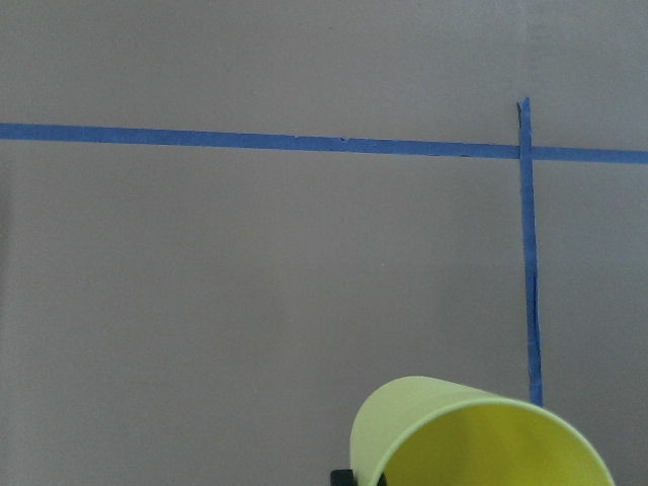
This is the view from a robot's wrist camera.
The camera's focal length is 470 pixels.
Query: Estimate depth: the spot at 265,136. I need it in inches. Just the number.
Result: 12.2
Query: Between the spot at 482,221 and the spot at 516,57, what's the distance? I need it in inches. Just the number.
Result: 5.0
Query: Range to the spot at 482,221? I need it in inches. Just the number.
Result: 13.1
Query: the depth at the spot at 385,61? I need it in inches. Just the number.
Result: 13.0
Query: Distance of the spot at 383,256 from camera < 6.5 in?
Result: Nope.
